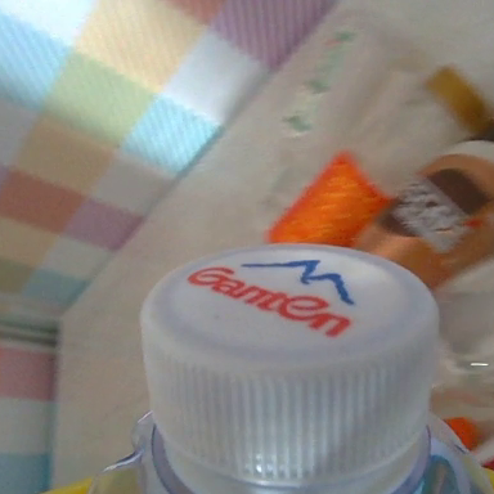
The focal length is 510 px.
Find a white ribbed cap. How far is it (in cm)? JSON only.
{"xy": [291, 353], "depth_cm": 6.4}
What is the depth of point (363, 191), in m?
0.293
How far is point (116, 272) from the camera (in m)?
0.695
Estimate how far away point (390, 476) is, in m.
0.074
